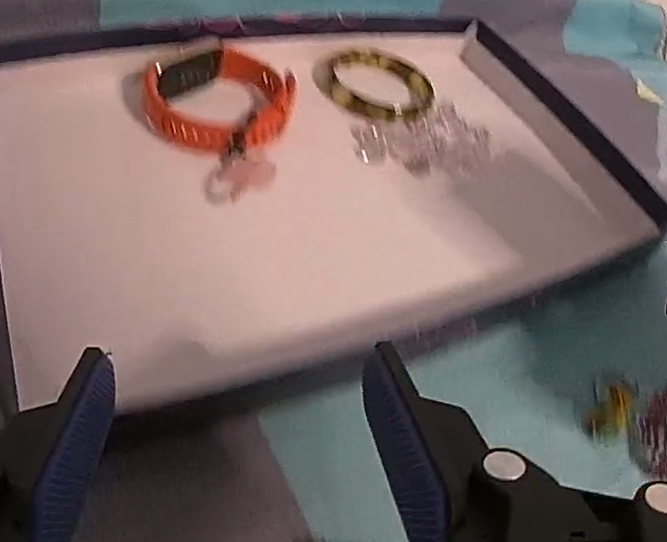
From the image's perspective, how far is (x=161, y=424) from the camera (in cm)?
14.5

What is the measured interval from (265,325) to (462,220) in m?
0.110

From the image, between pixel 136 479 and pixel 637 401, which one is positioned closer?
pixel 136 479

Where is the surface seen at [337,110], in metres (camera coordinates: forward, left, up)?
(0.280, -0.003, 0.080)

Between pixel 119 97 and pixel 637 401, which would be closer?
pixel 637 401

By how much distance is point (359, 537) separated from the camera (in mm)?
155

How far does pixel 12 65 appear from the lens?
218 millimetres

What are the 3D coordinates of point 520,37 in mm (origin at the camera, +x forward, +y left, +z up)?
(460, -173, 201)

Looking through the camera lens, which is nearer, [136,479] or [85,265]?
[136,479]

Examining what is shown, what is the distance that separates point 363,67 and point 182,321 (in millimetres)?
201

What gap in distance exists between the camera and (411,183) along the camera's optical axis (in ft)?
0.848

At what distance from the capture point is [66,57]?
0.231 metres

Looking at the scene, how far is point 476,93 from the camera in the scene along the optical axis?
0.334m

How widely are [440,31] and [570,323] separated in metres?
0.202

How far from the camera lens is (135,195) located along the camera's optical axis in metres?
0.211

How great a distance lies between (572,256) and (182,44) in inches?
8.53

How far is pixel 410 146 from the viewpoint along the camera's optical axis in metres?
0.276

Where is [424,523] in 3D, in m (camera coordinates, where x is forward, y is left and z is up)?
(0.085, -0.016, -0.040)

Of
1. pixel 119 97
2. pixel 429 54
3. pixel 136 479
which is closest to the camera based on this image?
pixel 136 479

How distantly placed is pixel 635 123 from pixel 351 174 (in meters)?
0.264

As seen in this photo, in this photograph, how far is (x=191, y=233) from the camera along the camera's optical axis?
0.677 feet

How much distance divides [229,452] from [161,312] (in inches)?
2.07

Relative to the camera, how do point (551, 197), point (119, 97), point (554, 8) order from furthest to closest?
point (554, 8), point (551, 197), point (119, 97)
